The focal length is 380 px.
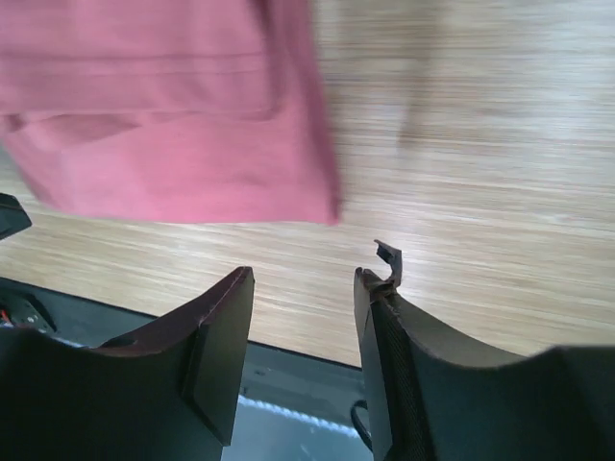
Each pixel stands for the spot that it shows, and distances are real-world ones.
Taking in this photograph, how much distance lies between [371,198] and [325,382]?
0.688ft

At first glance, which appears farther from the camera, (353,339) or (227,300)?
(353,339)

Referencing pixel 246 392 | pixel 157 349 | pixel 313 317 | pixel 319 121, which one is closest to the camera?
pixel 157 349

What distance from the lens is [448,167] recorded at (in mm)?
178

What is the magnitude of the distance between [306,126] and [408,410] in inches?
5.34

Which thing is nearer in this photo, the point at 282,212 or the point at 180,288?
the point at 282,212

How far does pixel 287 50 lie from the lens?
0.161 meters

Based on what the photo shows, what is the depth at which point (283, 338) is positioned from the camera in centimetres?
32.3

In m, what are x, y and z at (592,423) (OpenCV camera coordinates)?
(0.023, 0.016, 0.031)

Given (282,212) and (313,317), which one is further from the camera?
(313,317)

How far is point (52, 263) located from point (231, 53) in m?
0.331

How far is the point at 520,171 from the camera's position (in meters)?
0.168

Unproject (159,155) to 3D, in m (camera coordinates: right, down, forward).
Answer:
(-0.085, -0.043, 0.214)

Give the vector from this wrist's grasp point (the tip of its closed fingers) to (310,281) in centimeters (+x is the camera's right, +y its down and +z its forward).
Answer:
(0.4, 1.8, 11.4)

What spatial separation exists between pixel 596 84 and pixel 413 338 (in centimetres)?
13.0

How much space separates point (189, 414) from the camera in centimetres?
7.4

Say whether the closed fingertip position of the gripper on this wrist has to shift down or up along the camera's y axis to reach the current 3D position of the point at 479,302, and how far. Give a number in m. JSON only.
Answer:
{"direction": "down", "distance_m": 0.025}

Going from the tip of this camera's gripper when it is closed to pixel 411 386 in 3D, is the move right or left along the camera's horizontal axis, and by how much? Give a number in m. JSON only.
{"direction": "right", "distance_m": 0.022}

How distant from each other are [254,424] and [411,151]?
0.413m

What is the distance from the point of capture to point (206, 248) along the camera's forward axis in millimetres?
278

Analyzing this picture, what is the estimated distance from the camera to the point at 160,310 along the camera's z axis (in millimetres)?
363

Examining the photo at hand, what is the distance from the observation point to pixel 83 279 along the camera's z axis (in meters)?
0.375

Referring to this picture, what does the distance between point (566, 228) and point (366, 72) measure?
0.120 m

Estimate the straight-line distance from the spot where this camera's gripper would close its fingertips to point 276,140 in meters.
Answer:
0.074

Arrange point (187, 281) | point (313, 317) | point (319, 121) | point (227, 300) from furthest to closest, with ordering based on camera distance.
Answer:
point (187, 281), point (313, 317), point (319, 121), point (227, 300)

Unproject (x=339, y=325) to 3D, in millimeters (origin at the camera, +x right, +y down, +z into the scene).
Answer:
(23, 72, 285)

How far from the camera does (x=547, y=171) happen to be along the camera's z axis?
16.4 cm
